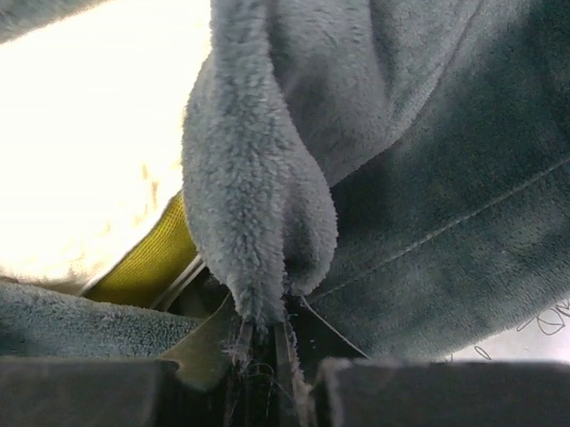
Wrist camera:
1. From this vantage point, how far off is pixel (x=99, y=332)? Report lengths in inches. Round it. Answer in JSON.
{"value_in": 6}
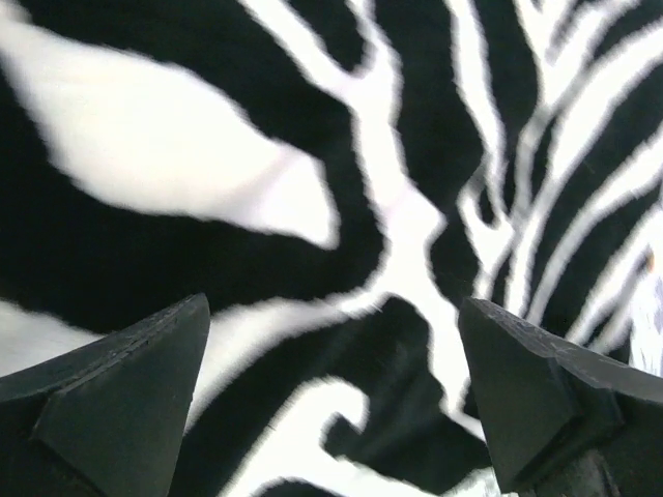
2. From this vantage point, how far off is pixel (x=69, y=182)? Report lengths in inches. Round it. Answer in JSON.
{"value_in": 6}
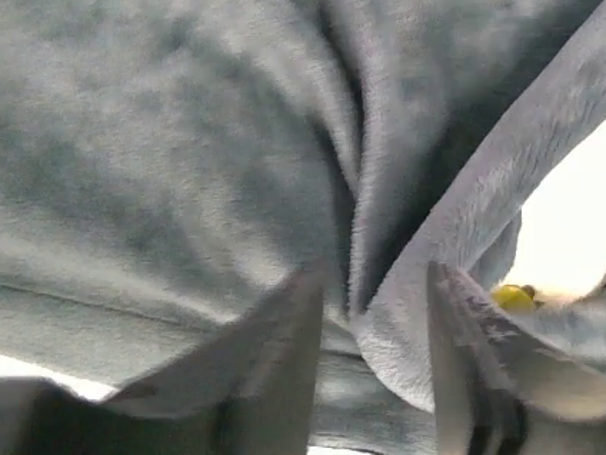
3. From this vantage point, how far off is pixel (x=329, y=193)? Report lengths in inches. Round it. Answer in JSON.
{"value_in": 10}
